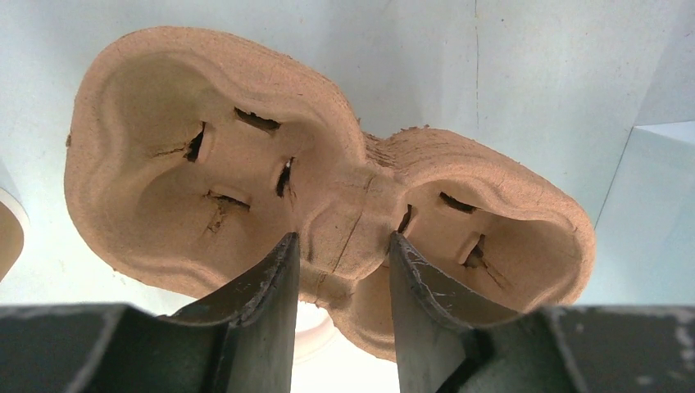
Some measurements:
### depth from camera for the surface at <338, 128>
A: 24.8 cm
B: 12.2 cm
B

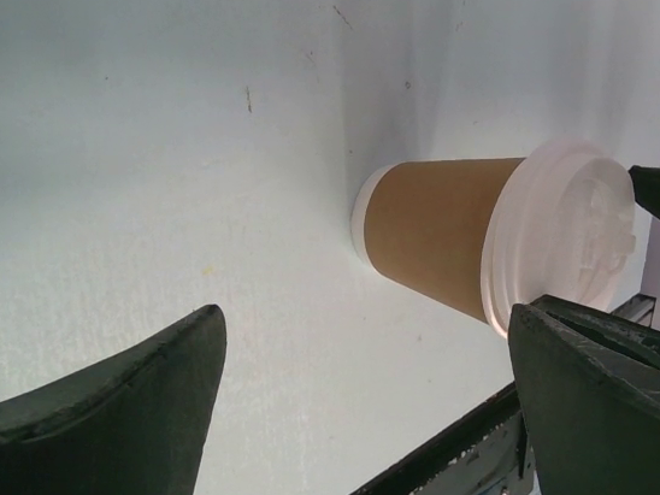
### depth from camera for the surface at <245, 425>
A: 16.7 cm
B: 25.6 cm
B

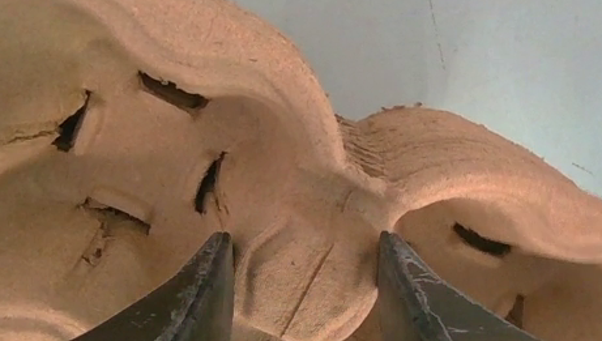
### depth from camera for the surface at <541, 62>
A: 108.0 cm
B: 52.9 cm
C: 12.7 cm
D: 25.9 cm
D

